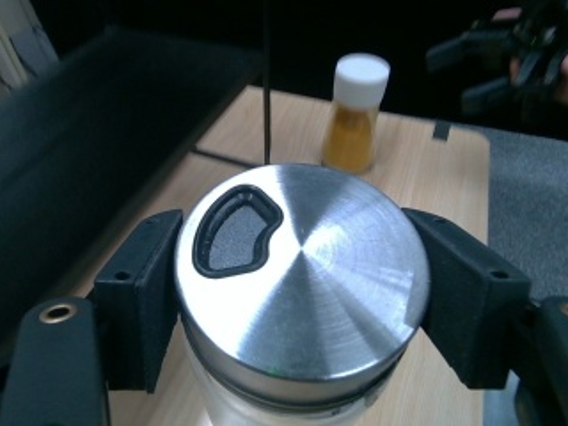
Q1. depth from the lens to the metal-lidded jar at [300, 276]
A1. 3.1 inches

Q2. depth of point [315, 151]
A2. 26.0 inches

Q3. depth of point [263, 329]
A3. 2.8 inches

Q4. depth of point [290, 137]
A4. 26.9 inches

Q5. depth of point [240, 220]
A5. 3.5 inches

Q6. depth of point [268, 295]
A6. 3.0 inches

